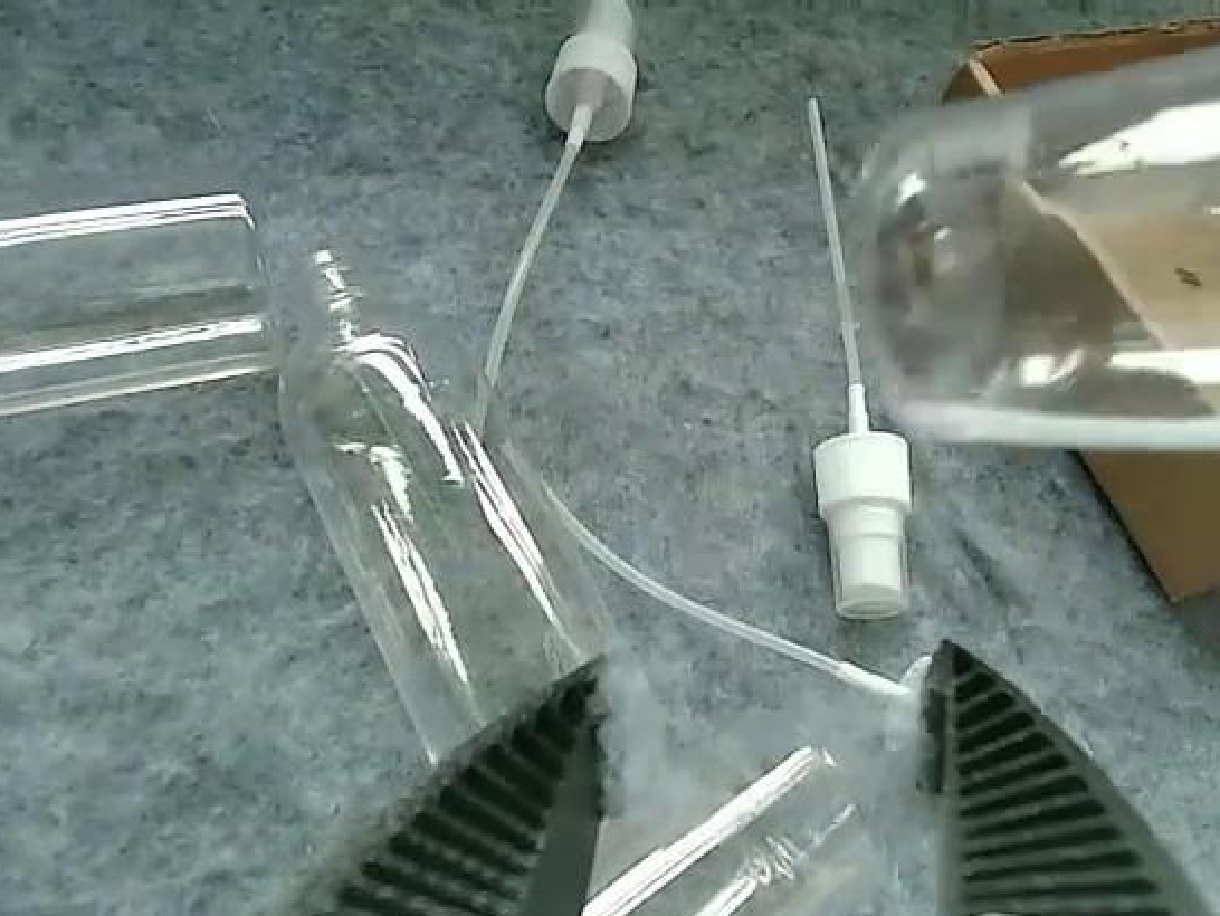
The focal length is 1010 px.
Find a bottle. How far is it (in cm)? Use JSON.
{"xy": [483, 608], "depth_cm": 21.7}
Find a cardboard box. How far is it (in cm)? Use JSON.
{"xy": [1207, 519], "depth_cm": 24.2}
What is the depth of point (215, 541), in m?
0.207
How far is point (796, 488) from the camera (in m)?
0.251
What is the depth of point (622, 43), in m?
0.272
